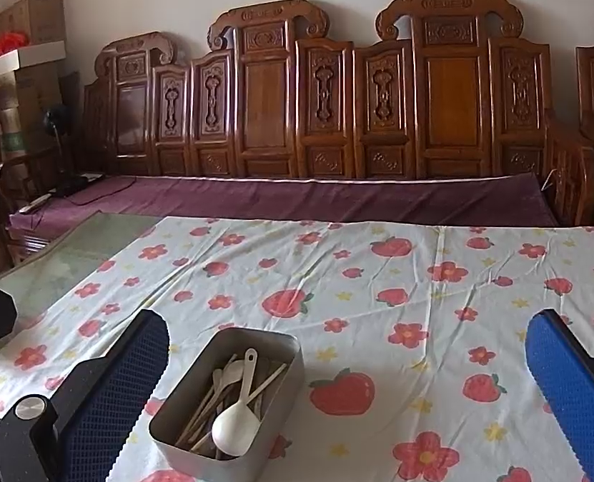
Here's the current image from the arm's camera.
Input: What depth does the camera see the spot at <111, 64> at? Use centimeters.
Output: 188.4 cm.
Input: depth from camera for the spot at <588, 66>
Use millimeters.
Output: 1163 mm.
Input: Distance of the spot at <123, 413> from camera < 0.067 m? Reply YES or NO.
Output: NO.
